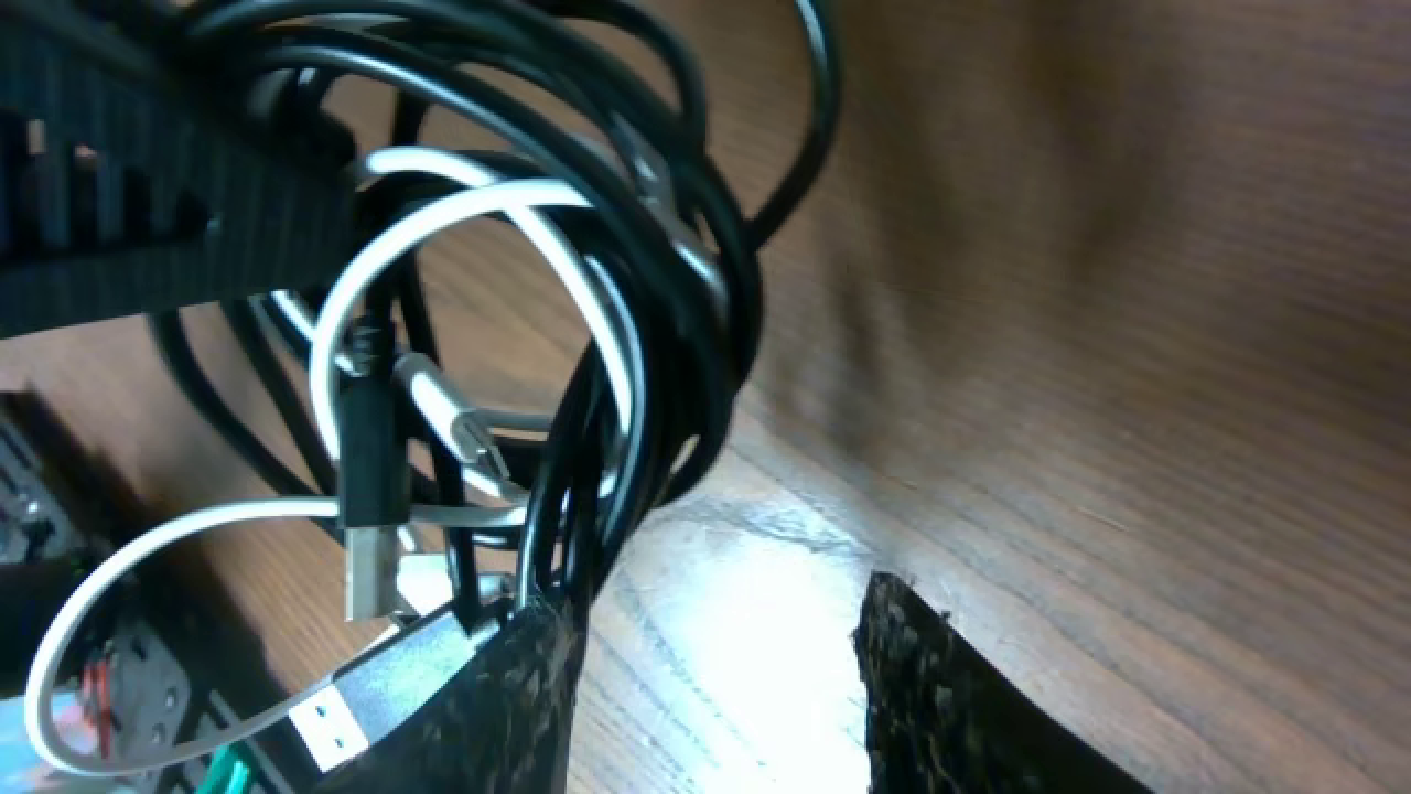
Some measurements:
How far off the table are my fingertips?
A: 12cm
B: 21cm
A
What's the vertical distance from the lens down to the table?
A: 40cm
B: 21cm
B
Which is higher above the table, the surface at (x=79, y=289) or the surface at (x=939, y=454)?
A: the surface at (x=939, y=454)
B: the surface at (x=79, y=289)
B
